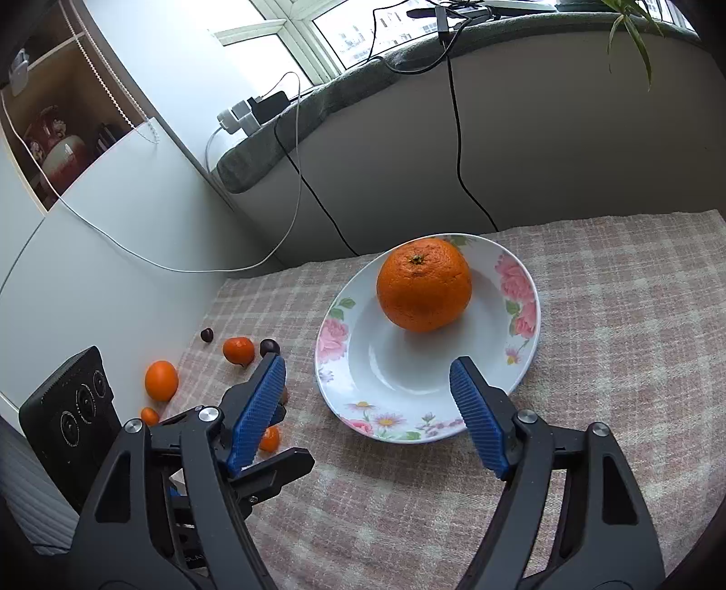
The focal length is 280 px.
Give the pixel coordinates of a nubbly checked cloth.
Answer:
[613,318]

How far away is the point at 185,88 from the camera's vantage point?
423 mm

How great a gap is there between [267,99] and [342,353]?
438mm

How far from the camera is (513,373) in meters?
0.140

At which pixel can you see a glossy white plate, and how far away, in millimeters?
[404, 386], 201 millimeters

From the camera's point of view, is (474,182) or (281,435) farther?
(474,182)

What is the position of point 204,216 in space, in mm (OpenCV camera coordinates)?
(-341, -150, 512)

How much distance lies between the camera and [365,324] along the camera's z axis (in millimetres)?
249

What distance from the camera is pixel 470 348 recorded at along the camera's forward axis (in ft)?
0.629

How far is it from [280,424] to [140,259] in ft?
1.336

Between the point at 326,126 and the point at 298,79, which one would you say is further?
the point at 298,79

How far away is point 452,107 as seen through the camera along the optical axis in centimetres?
27.4

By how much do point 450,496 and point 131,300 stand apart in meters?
0.542

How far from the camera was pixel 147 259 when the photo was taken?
0.403 metres

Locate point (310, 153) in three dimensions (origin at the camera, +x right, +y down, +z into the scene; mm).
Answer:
(-83, -203, 386)

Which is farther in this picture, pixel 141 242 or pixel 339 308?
pixel 141 242

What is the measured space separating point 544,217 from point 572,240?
16.4 centimetres

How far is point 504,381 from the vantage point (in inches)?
5.59

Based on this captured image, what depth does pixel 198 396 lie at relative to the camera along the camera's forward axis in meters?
0.331
